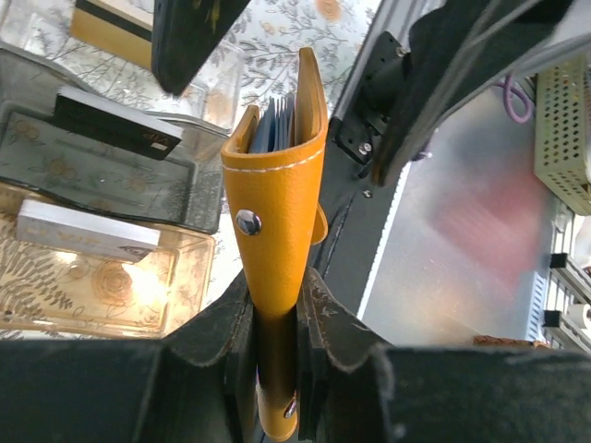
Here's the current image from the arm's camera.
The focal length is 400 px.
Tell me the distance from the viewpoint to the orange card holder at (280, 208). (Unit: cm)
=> Close to 8.6 centimetres.
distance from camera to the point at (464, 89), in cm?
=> Looks like 11.8 centimetres.
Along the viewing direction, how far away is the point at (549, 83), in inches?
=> Depth: 30.7 inches.
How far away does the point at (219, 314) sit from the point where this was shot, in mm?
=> Roughly 93 millimetres.
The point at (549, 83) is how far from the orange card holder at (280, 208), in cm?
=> They're about 89.5 centimetres apart.
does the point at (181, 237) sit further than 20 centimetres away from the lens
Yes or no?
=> Yes.
